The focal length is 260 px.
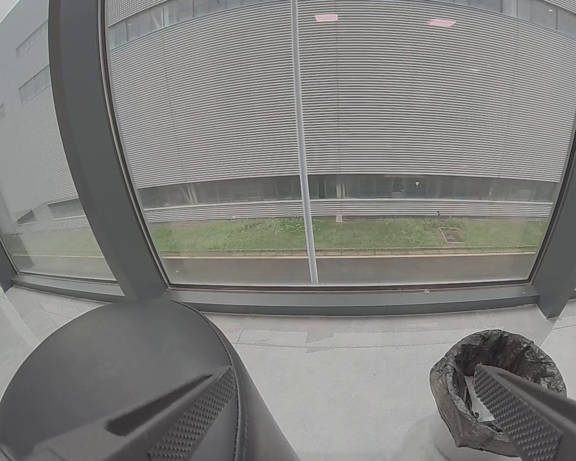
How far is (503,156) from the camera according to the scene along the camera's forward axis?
54.0cm

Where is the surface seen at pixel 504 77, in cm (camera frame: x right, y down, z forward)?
(52.7, -41.3, 45.2)

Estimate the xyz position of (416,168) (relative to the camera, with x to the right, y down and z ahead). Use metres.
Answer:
(0.339, -0.173, 0.623)

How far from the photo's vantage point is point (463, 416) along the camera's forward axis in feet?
0.87

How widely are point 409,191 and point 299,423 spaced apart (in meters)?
0.67

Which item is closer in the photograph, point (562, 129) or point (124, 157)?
point (562, 129)

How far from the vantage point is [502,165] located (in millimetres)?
551

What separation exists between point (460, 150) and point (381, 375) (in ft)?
2.11

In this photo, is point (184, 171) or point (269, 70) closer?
point (269, 70)

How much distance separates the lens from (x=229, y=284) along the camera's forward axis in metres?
0.94

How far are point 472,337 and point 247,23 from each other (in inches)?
34.18

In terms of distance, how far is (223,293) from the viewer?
92.2 cm

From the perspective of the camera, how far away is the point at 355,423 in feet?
1.60

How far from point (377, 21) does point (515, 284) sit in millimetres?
953

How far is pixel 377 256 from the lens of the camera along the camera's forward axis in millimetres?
770

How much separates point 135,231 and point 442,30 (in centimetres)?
107.0

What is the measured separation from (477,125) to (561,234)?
0.46 metres

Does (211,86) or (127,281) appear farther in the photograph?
(127,281)

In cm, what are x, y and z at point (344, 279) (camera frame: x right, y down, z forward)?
(18.5, 16.2, 83.1)

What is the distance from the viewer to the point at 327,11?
50.2cm

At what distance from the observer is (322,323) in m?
0.78
